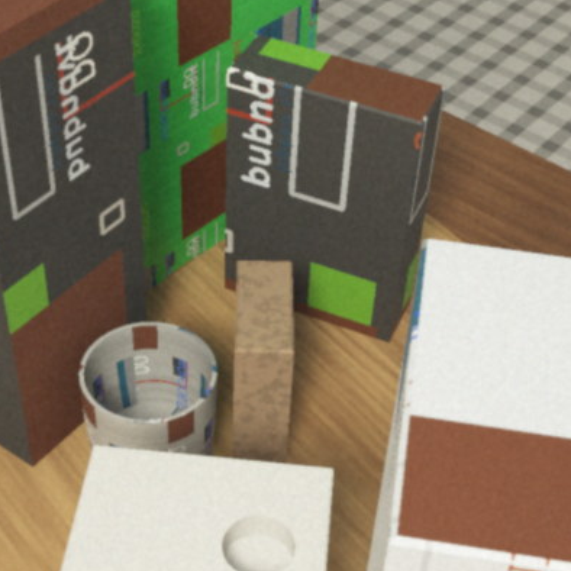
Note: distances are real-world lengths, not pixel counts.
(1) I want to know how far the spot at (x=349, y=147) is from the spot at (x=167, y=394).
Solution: 9.9cm
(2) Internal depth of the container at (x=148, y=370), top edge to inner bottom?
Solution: 3.5cm
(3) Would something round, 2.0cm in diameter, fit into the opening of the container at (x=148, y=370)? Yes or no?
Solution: Yes
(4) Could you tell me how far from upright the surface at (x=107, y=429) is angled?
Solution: 1 deg
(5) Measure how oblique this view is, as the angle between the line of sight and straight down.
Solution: 47 deg
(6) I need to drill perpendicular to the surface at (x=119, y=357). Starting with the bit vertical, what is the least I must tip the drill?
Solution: 89 deg
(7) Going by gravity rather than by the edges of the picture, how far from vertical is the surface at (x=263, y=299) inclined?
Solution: 90 deg
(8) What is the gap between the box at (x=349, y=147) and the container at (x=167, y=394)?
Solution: 5.7cm
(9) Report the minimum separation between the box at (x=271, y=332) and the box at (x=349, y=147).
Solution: 2.8cm
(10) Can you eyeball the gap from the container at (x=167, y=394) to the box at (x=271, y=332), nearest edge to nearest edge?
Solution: 0.5cm
